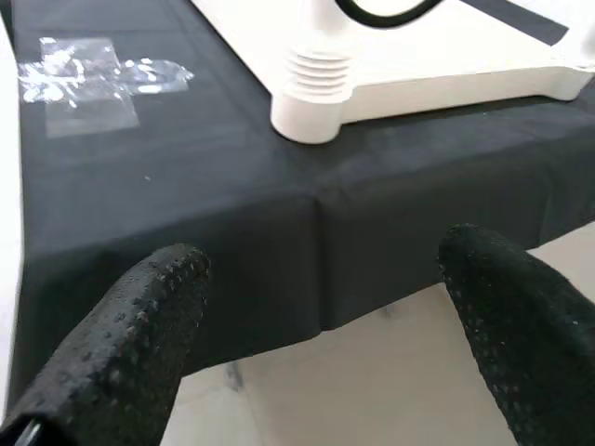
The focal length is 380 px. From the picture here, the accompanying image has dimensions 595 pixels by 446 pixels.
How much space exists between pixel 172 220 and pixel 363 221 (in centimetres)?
11.8

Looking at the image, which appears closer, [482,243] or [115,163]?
[482,243]

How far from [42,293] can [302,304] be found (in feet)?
0.477

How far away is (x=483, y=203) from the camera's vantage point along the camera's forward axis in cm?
29.5

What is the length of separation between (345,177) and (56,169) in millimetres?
170

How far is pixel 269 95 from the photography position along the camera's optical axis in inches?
12.22

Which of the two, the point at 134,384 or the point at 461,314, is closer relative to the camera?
the point at 134,384

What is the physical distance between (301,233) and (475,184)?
14.6cm

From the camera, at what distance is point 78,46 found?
31.7 cm

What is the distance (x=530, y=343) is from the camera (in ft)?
0.215

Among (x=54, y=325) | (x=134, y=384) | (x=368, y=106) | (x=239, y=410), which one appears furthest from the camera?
(x=239, y=410)

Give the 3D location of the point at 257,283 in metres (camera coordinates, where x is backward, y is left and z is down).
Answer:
(-0.227, 0.026, 0.037)

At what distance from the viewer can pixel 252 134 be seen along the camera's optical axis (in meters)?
0.265

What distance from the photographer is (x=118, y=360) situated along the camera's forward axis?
0.058 m

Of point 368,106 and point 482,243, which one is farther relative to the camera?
point 368,106

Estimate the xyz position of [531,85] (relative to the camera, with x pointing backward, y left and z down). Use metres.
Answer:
(-0.371, -0.228, -0.137)

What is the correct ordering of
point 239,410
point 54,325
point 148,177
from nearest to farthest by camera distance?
point 54,325 → point 148,177 → point 239,410

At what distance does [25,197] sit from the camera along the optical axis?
19.4 centimetres

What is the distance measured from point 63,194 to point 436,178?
23.2 centimetres

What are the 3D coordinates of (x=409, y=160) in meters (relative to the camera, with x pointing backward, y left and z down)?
(-0.270, -0.078, -0.045)

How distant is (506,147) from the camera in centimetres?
30.3

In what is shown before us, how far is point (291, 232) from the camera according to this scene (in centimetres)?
22.4
